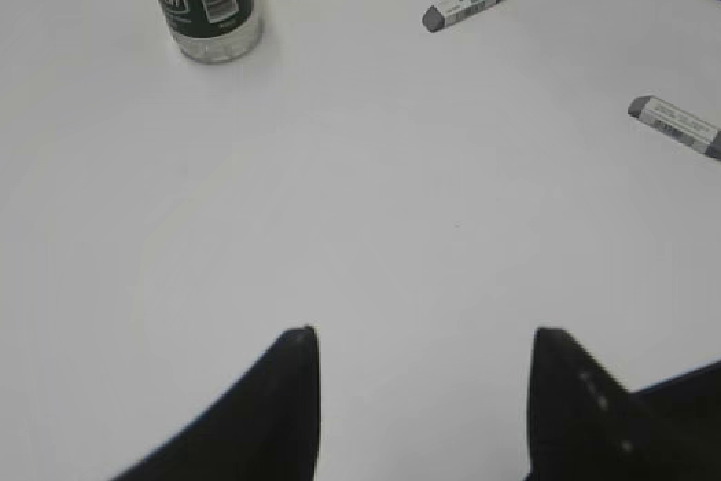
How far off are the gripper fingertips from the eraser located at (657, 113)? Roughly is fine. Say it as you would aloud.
fourteen inches
